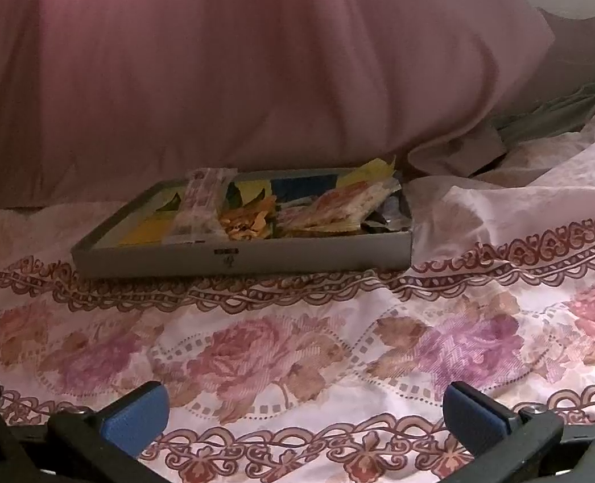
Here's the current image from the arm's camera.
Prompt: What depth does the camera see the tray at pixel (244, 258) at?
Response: 37.9 cm.

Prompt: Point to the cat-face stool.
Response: Not in the image.

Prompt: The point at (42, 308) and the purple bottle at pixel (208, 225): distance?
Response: Not visible.

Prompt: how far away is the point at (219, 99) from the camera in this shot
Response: 69.3 cm.

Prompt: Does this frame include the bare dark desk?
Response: No.

